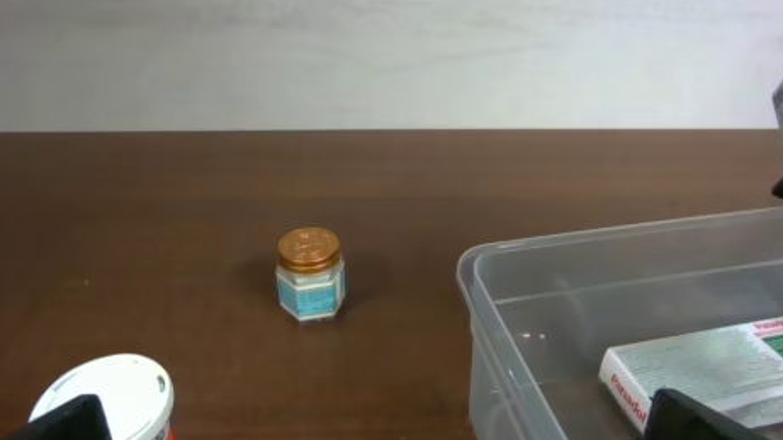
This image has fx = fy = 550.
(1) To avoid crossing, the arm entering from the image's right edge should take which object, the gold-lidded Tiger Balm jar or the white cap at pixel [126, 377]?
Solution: The gold-lidded Tiger Balm jar.
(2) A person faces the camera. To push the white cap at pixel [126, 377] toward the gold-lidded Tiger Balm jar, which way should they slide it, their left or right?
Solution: Left.
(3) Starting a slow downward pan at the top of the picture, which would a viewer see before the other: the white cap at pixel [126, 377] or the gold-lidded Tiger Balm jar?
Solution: The gold-lidded Tiger Balm jar.
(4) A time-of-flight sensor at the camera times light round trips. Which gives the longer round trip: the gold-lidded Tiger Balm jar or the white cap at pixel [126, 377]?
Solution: The gold-lidded Tiger Balm jar.
